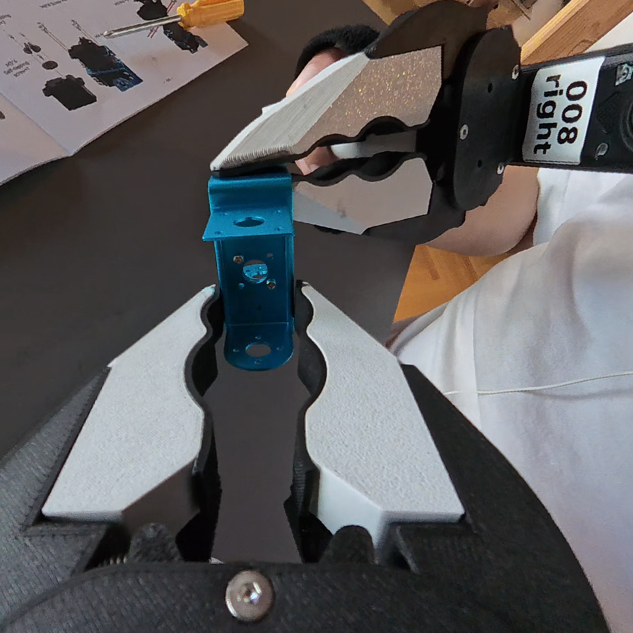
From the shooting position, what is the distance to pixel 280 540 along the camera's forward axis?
214 mm

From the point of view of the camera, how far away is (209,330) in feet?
0.34

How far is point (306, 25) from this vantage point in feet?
1.33

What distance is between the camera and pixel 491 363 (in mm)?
262

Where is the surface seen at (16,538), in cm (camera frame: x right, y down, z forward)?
(-4.7, 3.4, 5.3)

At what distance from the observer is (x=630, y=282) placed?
23.4 cm

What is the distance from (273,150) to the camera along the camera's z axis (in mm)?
122

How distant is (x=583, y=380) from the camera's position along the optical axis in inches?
8.87

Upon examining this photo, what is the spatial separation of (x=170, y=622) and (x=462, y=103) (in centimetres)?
19.3

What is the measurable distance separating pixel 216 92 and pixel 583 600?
348 millimetres

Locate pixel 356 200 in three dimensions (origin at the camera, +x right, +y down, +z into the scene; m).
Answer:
(0.013, -0.044, 0.152)

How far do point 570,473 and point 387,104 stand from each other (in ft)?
0.63

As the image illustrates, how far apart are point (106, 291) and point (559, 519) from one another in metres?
0.26

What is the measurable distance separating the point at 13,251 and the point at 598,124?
0.27 metres

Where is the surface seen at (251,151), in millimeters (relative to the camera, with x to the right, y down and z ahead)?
(-22, -52, 121)

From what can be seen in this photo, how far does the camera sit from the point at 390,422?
0.08 meters

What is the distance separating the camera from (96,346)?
0.634 ft
